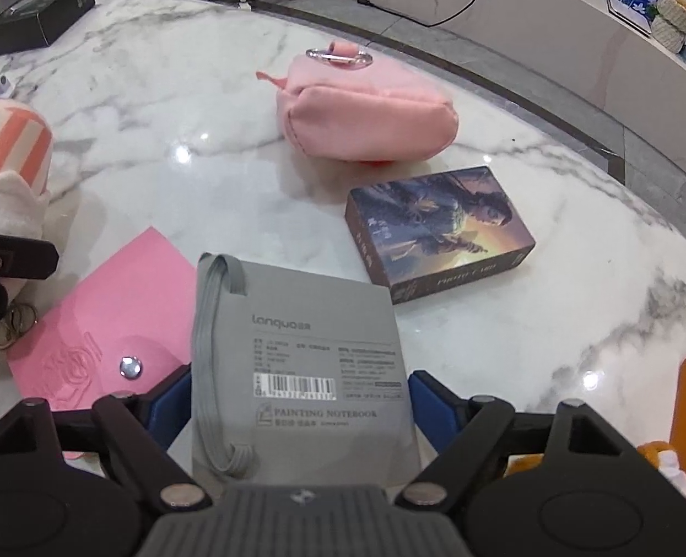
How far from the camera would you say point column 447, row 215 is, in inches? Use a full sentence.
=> In this image, the depth of point column 447, row 215 is roughly 8.0 inches.
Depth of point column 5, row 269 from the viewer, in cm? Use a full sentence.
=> The distance from the camera to point column 5, row 269 is 13.4 centimeters.
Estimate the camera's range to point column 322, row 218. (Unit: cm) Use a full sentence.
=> The camera is separated from point column 322, row 218 by 22.4 centimeters.
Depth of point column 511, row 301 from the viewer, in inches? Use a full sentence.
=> From where the picture was taken, point column 511, row 301 is about 8.4 inches away.
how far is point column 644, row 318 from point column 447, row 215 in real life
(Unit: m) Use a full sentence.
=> Going straight from point column 447, row 215 to point column 644, row 318 covers 0.158 meters.
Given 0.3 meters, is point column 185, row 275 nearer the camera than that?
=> Yes.
